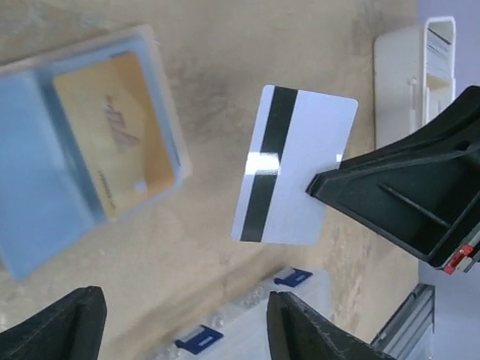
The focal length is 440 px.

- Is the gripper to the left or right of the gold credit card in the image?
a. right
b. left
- a. right
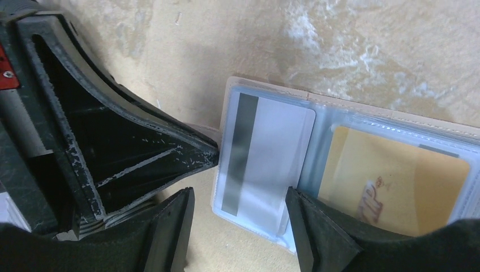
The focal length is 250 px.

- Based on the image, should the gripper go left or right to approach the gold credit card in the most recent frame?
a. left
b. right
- b. right
